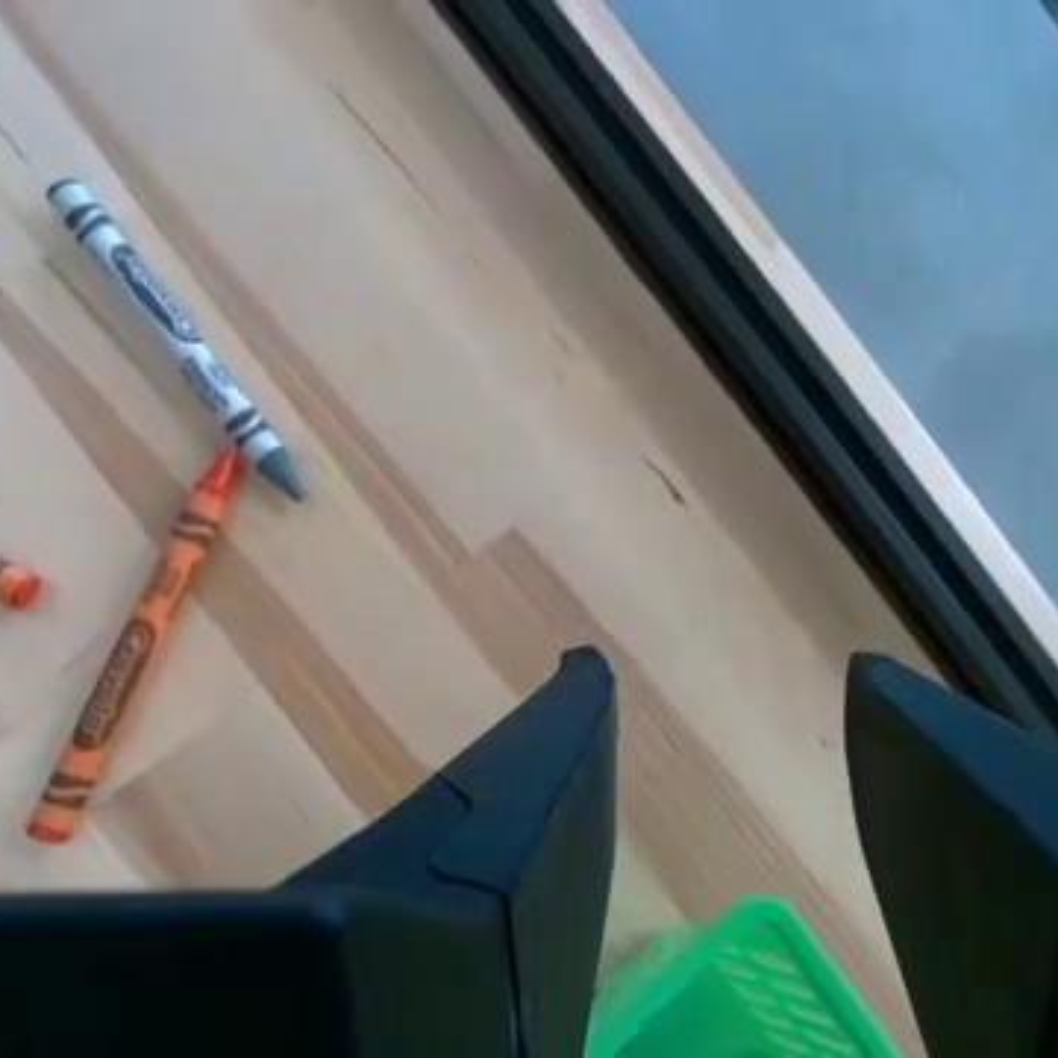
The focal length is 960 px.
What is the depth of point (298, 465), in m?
0.231
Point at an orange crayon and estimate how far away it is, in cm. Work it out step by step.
Pixel: (80, 768)
Opposite edges: (44, 842), (234, 448)
Apparent span = sqrt((234 - 44)^2 + (842 - 448)^2) = 437 px
Physical span: about 9.3 cm
Depth = focal length * physical span / apparent span = 960 * 9.3 / 437 = 20.4 cm
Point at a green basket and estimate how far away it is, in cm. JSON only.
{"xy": [733, 994], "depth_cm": 23.2}
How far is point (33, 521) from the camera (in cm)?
21.3
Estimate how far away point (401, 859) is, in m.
0.061
